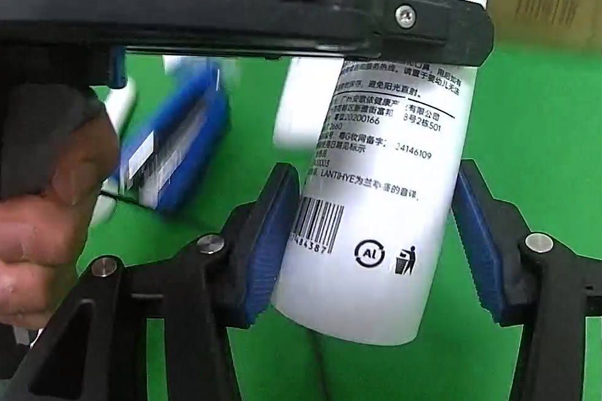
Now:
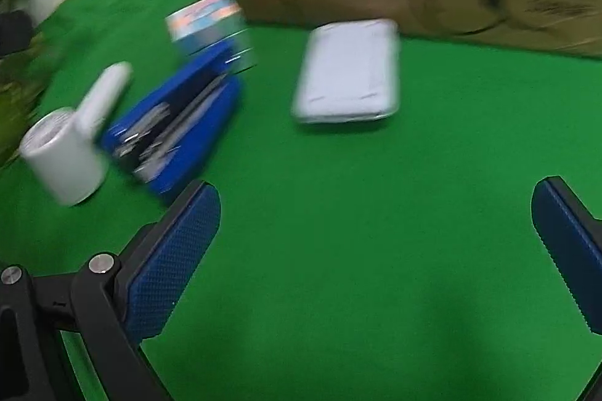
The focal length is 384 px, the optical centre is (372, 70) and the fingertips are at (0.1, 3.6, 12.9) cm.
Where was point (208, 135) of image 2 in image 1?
[199, 159]
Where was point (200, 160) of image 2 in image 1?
[194, 183]
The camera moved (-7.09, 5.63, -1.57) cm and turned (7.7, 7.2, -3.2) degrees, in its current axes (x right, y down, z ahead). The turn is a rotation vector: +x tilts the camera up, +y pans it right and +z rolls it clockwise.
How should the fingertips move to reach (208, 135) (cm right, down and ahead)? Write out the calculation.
Same point in image 1: (199, 159)
Lens distortion: too large to triangulate
Estimated depth ≈ 26.1 cm
Right of the camera ≈ -12.1 cm
Down from the camera ≈ 4.8 cm
Offset = (right, down, depth) − fingertips = (-12.1, 4.8, 26.1) − (0.1, 3.6, 12.9) = (-12.2, 1.2, 13.2) cm
Between the fingers? no
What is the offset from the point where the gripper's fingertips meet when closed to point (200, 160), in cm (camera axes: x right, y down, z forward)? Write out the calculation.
Same point in image 1: (194, 183)
Lens distortion: too large to triangulate
Estimated depth ≈ 25.8 cm
Right of the camera ≈ -12.7 cm
Down from the camera ≈ 6.7 cm
Offset = (right, down, depth) − fingertips = (-12.7, 6.7, 25.8) − (0.1, 3.6, 12.9) = (-12.8, 3.1, 12.9) cm
Between the fingers? no
